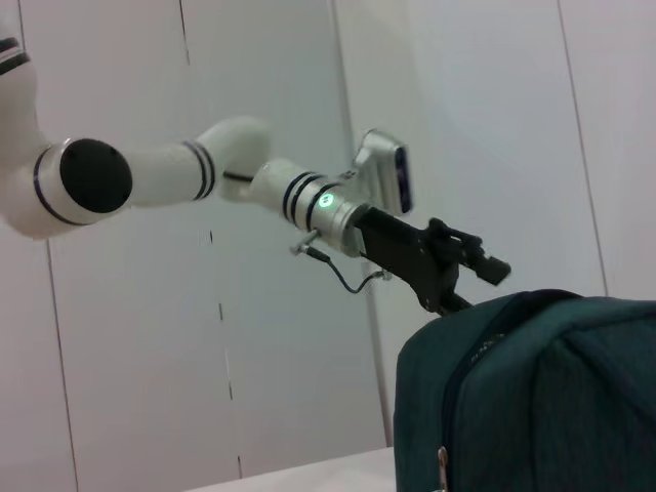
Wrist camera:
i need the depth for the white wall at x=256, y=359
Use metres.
1.387 metres from the camera.
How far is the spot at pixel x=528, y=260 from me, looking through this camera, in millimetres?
The depth is 817 millimetres.
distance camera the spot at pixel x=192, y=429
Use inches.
Roughly 53.9 inches.
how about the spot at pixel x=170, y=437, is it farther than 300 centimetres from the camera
No
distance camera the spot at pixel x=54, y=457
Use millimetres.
It's 1338 millimetres away.
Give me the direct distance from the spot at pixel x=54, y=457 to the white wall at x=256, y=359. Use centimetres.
I'd say 47.0 centimetres.
